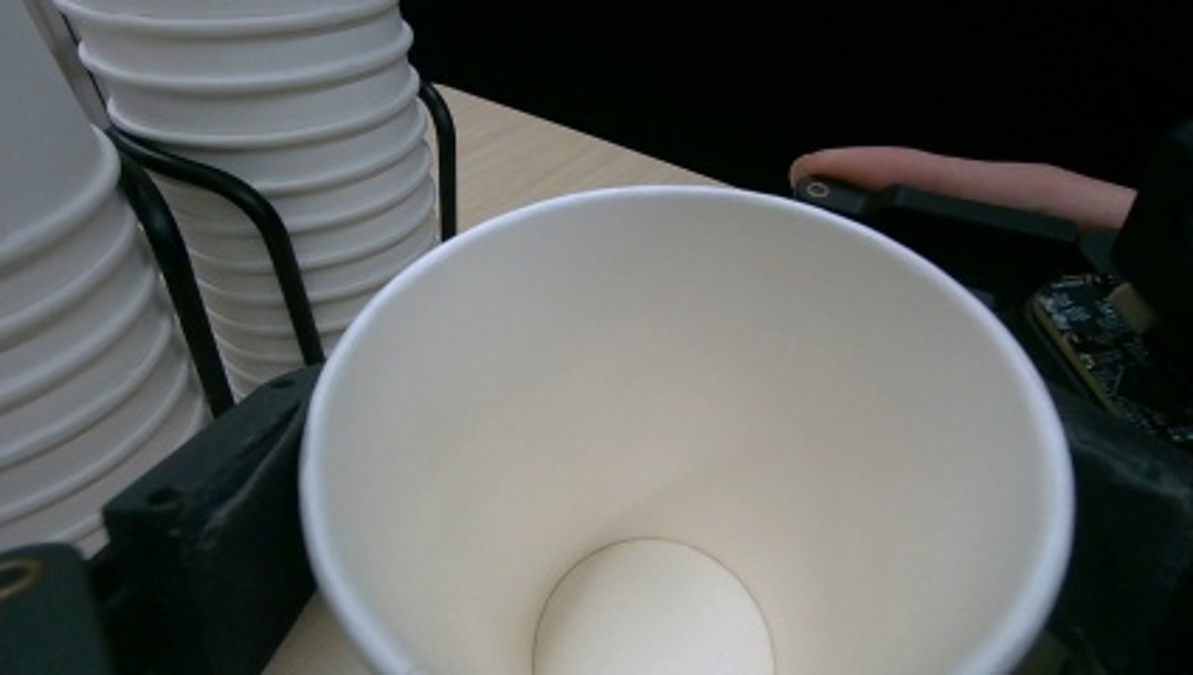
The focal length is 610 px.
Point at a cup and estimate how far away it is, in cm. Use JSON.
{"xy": [676, 465], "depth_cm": 13.4}
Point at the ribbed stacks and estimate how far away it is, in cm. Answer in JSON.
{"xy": [268, 170], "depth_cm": 16.4}
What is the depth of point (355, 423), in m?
0.075
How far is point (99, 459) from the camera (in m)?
0.140
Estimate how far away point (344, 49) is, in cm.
16.2
